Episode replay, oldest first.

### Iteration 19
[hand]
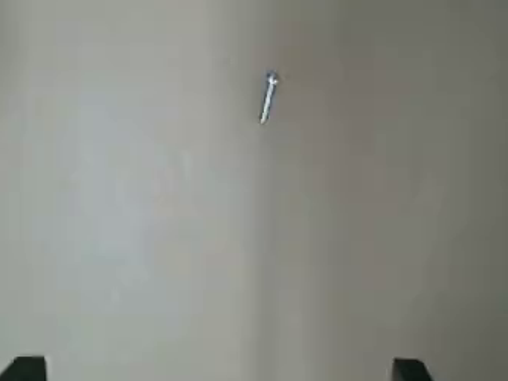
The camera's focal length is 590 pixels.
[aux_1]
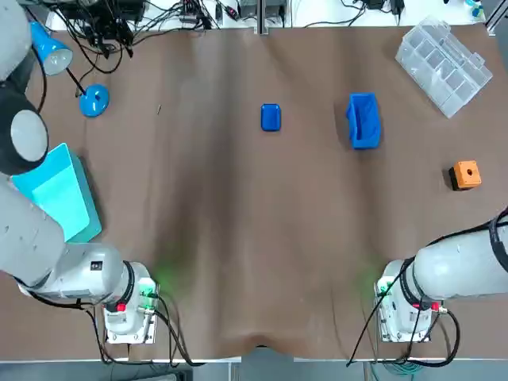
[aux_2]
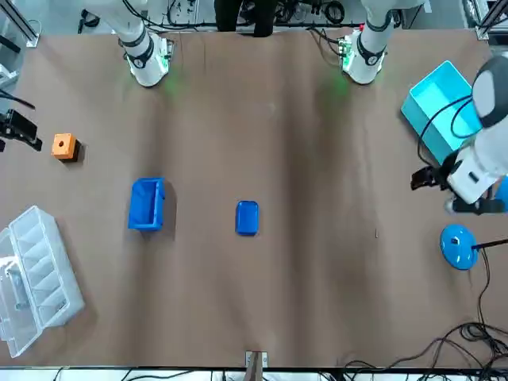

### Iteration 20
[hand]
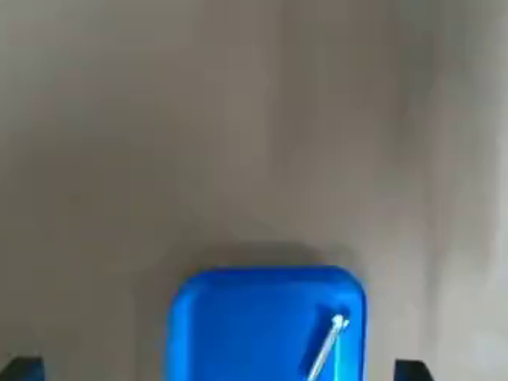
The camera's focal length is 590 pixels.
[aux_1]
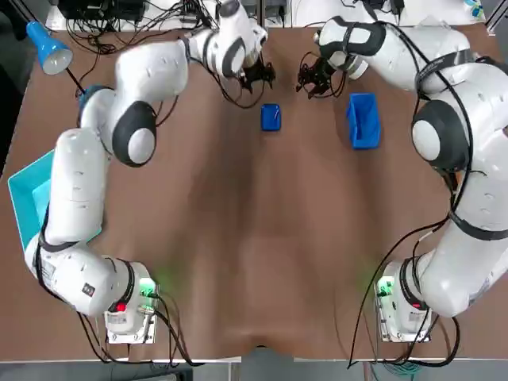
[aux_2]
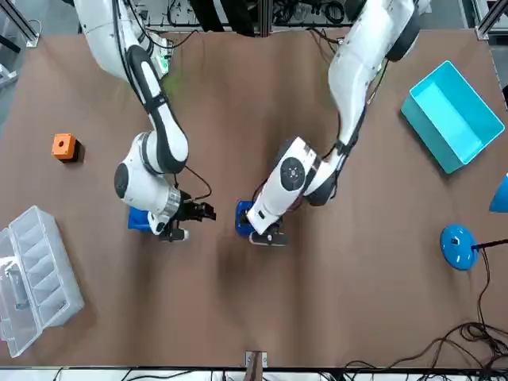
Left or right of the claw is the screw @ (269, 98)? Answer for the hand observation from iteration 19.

Right.

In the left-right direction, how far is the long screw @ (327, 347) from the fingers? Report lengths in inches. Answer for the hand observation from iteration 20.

Right by 1.5 inches.

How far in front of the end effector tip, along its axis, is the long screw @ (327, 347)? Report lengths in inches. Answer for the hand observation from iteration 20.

Approx. 3.9 inches.

